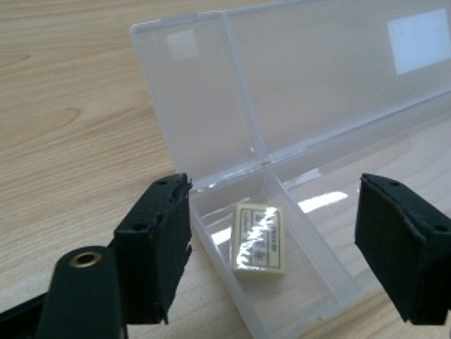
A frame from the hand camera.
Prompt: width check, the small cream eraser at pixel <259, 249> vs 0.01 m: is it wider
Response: yes

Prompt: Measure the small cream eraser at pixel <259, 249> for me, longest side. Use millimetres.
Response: 35 mm

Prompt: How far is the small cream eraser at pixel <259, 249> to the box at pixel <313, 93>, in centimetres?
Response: 8.6 cm

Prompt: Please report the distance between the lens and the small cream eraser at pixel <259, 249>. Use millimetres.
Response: 144 mm

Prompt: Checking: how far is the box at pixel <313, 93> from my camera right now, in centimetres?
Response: 17.1 cm

